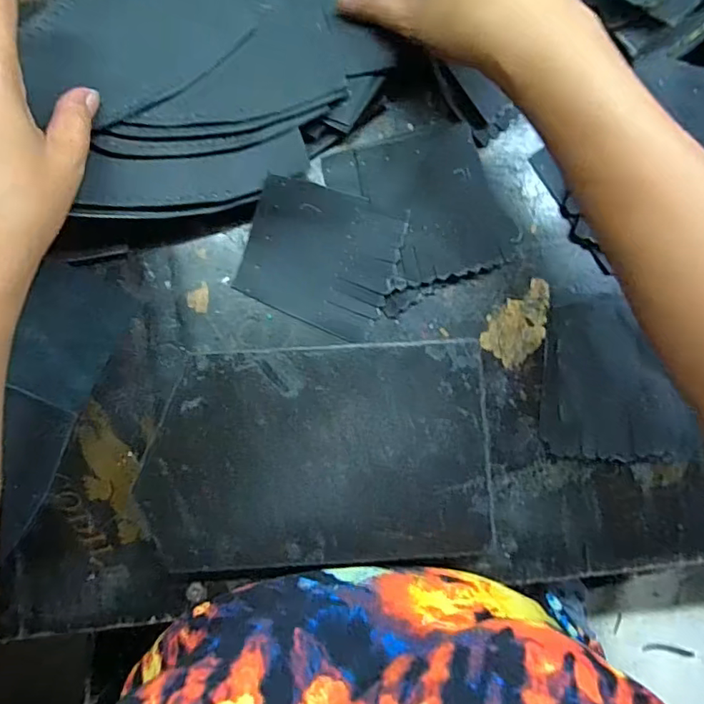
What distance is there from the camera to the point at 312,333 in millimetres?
347

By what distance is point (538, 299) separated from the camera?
1.161 ft

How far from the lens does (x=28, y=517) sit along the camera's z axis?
332mm

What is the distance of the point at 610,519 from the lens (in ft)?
1.16

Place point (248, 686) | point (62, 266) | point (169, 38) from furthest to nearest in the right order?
point (62, 266), point (169, 38), point (248, 686)

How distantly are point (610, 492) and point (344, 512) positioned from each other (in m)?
0.17

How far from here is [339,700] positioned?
238 millimetres

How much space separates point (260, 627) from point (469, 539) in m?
0.13

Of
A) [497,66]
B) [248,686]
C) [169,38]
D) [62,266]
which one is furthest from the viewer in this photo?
[62,266]

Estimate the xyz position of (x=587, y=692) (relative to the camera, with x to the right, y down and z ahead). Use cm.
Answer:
(8.8, 12.8, 21.0)

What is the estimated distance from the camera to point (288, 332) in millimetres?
346

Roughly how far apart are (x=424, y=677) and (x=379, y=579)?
0.276 ft

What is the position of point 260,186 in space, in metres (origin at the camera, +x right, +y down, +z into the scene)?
(-0.057, -0.103, 0.322)

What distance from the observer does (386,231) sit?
337 mm

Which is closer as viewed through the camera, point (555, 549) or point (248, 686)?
point (248, 686)

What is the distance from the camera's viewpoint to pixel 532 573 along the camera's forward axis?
1.149 ft

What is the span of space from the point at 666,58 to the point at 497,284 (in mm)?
165

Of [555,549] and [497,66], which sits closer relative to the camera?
[497,66]

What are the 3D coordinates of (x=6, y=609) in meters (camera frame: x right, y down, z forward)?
(-0.218, 0.160, 0.331)

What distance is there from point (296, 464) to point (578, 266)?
0.738 ft

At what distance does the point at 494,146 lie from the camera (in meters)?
0.35

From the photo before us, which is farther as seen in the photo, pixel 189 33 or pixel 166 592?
pixel 166 592

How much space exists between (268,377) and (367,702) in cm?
17.3
